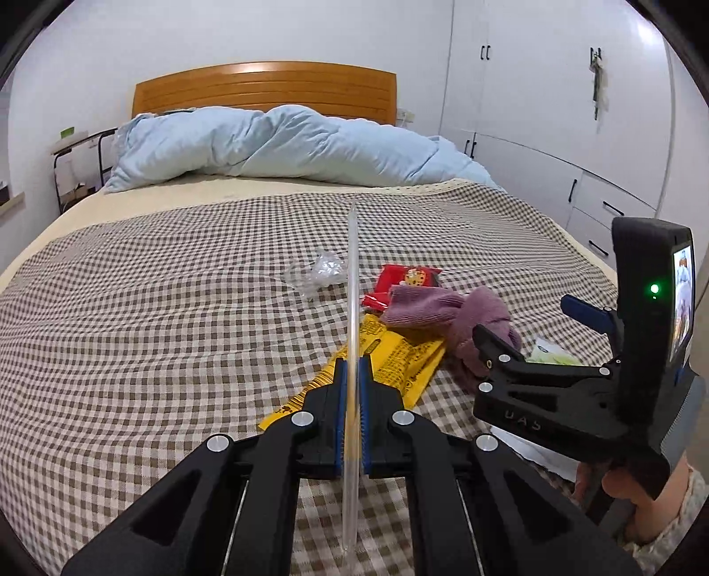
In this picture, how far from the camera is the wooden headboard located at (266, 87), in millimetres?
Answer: About 1244 mm
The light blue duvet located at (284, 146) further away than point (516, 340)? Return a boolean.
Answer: True
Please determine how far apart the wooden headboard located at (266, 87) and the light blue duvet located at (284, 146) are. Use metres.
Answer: About 1.115 m
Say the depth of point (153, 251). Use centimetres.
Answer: About 35.2 cm
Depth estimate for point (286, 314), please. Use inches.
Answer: About 10.6 in
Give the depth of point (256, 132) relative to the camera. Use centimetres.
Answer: About 66.1 cm
